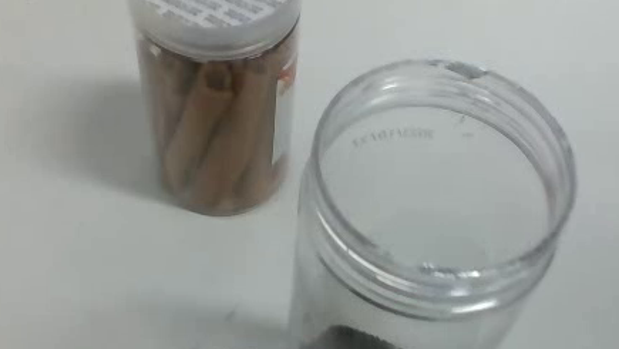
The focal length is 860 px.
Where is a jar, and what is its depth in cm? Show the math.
Position in the image: (437, 194)
Edges: (297, 235), (515, 315)
Apparent size = sqrt((515 - 297)^2 + (315 - 235)^2) = 232 px
Actual size: about 5.6 cm
Depth = focal length * actual size / apparent size = 860 * 5.6 / 232 = 20.8 cm
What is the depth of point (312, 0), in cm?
46.6
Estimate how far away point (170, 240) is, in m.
0.39
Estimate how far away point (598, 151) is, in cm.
42.6
